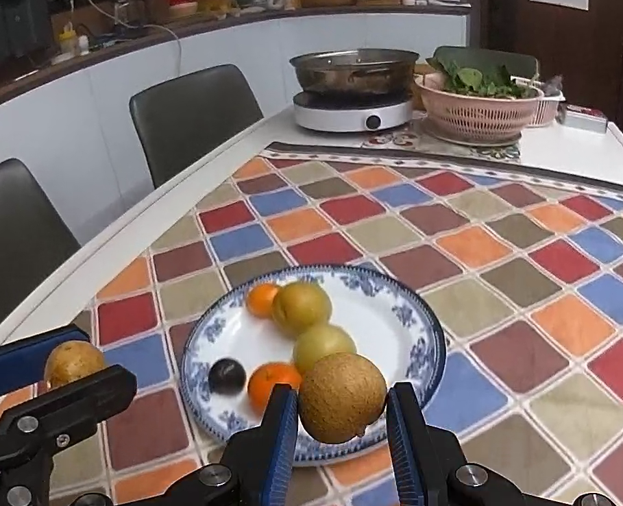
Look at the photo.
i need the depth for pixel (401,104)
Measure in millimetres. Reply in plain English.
The depth of pixel (401,104) is 774 millimetres.

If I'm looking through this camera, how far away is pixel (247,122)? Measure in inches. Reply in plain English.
From the lens, pixel (247,122) is about 42.2 inches away.

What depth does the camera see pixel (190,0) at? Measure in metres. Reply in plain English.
Pixel (190,0) appears at a camera distance of 1.685 metres.

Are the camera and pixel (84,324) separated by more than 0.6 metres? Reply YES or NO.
NO

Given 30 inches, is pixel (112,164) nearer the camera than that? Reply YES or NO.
NO

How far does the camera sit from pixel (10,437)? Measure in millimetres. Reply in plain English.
The distance from the camera to pixel (10,437) is 86 millimetres.

